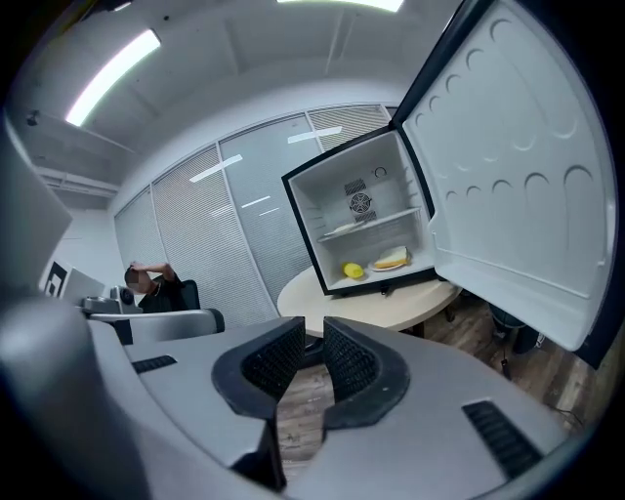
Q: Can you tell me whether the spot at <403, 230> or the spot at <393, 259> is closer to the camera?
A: the spot at <393, 259>
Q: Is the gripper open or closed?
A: The gripper is open, with a gap between its two jaws.
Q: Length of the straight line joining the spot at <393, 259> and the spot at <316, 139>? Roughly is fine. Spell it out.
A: one hundred sixty-two centimetres
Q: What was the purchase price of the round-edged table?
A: The photo cannot show that.
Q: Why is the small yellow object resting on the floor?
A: It is inside the fridge, not on the floor.
